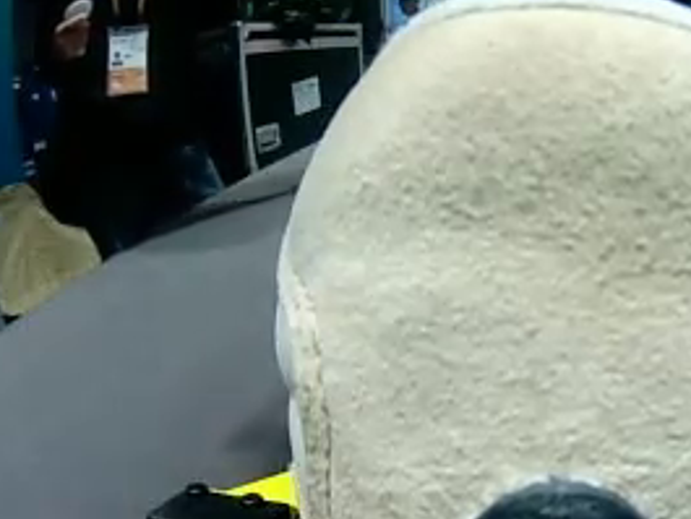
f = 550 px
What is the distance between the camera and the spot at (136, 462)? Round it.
approximately 18 cm
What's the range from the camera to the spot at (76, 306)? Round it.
approximately 34 cm
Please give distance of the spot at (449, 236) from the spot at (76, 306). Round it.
approximately 34 cm
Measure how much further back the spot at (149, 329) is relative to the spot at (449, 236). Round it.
approximately 23 cm
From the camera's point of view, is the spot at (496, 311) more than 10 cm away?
no
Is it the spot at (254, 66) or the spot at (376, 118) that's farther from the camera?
the spot at (254, 66)
